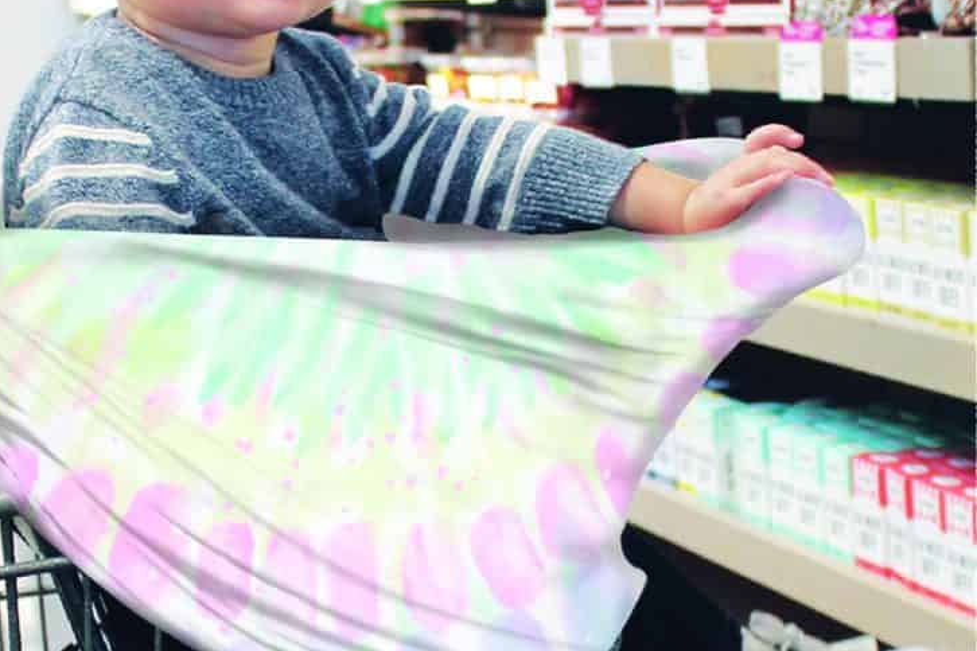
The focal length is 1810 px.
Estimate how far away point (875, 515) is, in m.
2.41
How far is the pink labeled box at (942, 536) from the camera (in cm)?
229.3
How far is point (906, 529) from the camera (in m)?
2.35
